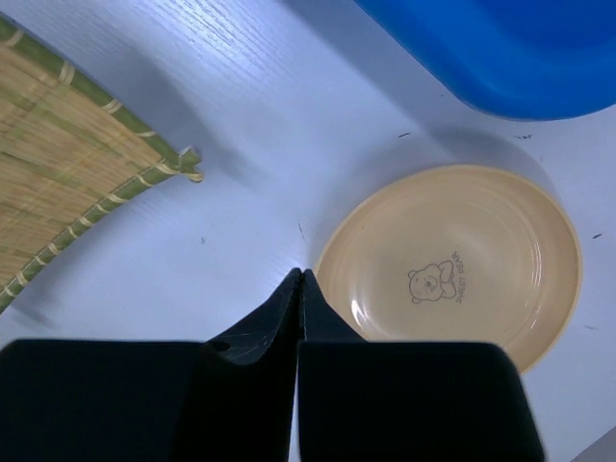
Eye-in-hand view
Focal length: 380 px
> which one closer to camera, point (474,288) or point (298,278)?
Point (298,278).
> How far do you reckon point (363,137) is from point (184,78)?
0.120 m.
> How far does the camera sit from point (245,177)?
0.258 m.
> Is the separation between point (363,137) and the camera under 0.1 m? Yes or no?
No.
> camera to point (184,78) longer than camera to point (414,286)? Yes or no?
No.
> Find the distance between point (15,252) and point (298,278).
0.238 m.
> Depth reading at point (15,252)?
0.258 m.
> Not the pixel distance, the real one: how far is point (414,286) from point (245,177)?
0.151 m.
